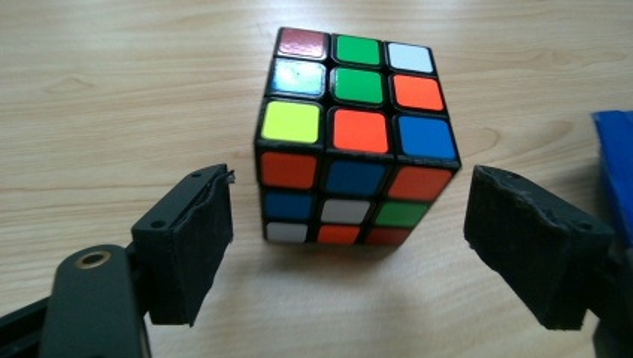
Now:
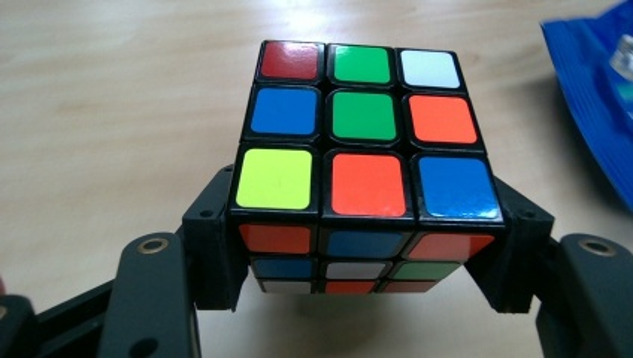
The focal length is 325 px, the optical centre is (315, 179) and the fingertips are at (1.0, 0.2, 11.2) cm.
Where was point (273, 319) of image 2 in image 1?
out of view
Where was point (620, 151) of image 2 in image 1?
out of view
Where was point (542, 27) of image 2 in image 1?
[595, 117]
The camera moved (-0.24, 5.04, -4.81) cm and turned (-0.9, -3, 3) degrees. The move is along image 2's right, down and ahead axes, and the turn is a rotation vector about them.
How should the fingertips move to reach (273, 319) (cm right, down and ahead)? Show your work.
Same point in image 1: out of view, so can't triangulate
Depth by eye ≈ 12.2 cm
Right of the camera = (x - centre x) * depth / focal length = (273 - 315) * 12.2 / 325 = -1.6 cm
Down from the camera = (y - centre y) * depth / focal length = (319 - 179) * 12.2 / 325 = 5.3 cm
Offset = (right, down, depth) - fingertips = (-1.6, 5.3, 12.2) - (1.0, 0.2, 11.2) = (-2.6, 5.1, 1.0) cm
Would the fingertips close on that exact spot? no
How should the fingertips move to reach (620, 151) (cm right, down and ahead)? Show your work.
Same point in image 1: out of view, so can't triangulate
Depth by eye ≈ 14.3 cm
Right of the camera = (x - centre x) * depth / focal length = (620 - 315) * 14.3 / 325 = 13.4 cm
Down from the camera = (y - centre y) * depth / focal length = (151 - 179) * 14.3 / 325 = -1.2 cm
Offset = (right, down, depth) - fingertips = (13.4, -1.2, 14.3) - (1.0, 0.2, 11.2) = (12.4, -1.4, 3.1) cm
Would the fingertips close on that exact spot? no
